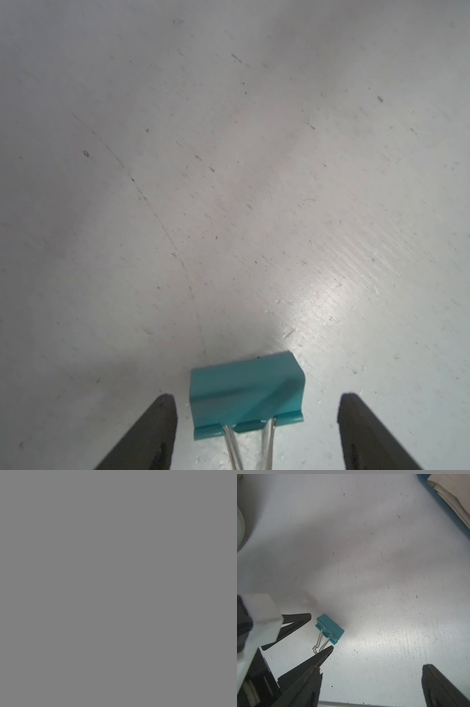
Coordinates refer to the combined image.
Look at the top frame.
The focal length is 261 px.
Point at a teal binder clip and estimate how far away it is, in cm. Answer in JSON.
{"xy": [245, 390], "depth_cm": 10.6}
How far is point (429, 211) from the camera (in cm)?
14.5
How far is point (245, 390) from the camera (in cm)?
10.6
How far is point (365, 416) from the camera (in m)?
0.074
